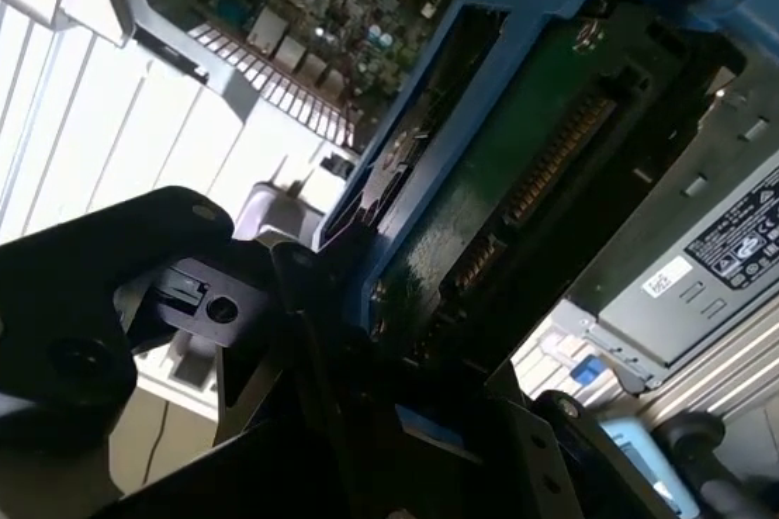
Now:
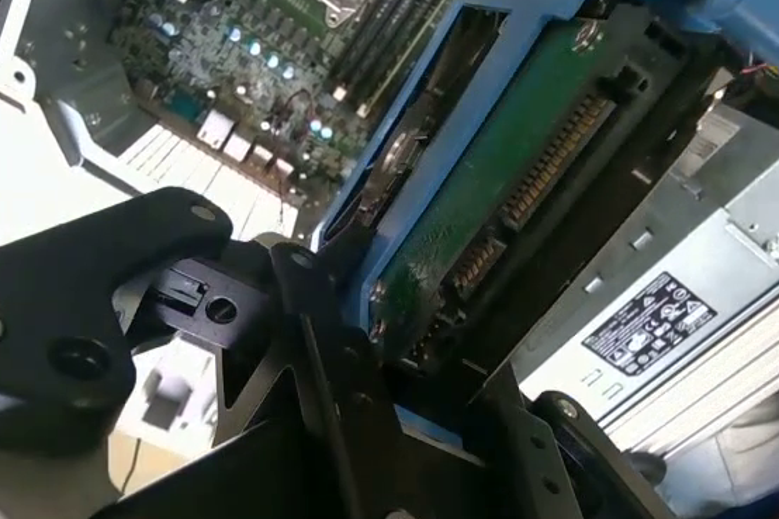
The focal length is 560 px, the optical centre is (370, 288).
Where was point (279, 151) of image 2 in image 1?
[332, 63]
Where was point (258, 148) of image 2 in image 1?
[310, 57]
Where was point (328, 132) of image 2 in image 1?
[388, 39]
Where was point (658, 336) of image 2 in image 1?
[772, 240]
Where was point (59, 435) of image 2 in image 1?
on the gripper
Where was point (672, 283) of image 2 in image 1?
out of view
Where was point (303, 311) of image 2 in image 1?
on the gripper
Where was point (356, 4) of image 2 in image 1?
out of view
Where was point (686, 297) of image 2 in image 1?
out of view
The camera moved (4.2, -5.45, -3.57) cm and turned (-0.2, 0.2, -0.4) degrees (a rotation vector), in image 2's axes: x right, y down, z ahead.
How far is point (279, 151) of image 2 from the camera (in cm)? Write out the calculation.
Same point in image 1: (332, 63)
Lens distortion: small
With the camera's turn undone = (332, 63) rotated by (0.2, -0.2, 0.4) degrees = (332, 60)
Disparity in y = 60 - 151 = -91 px
Pixels from centre = 60 - 288 = -228 px
Depth = (focal length * move down - pixels from centre * move ahead) / disparity = (560 * (-5.45) - (-228) * (-3.57)) / (-91) = (-3052 - 813.96) / (-91) = -3865.96 / (-91) = 42.5 cm
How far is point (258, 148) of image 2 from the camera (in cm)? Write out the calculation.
Same point in image 1: (310, 57)
Lens distortion: small
With the camera's turn undone = (310, 57) rotated by (0.2, -0.2, 0.4) degrees = (310, 54)
Disparity in y = 54 - 148 = -94 px
Pixels from centre = 54 - 288 = -234 px
Depth = (focal length * move down - pixels from centre * move ahead) / disparity = (560 * (-5.45) - (-234) * (-3.57)) / (-94) = (-3052 - 835.38) / (-94) = -3887.38 / (-94) = 41.4 cm
